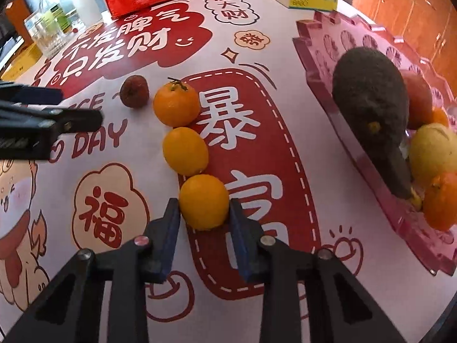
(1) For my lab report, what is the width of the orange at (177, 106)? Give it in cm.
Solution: 3.9
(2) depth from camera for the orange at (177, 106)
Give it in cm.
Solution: 14.6
